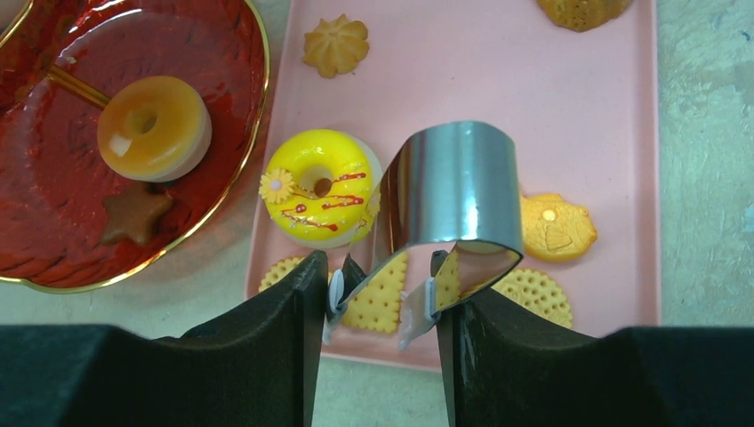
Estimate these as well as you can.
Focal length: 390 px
The gap between the jaw tips and the yellow doughnut seen at 156,124 is about 6.7 in.
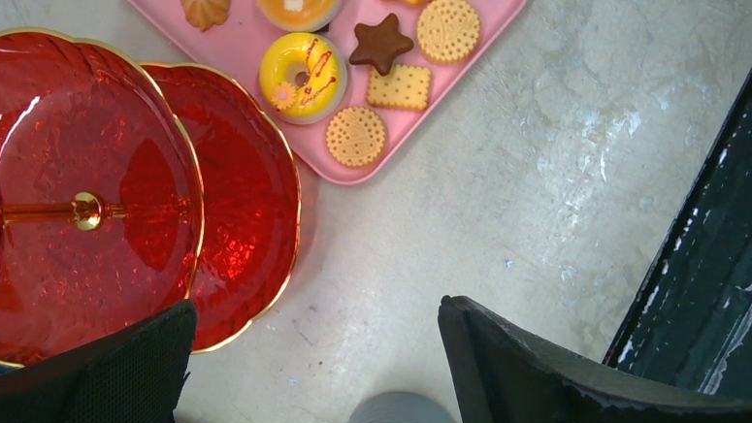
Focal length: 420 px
The gap between the jaw tips and the pink tray seen at 227,48 is about 11.2 in.
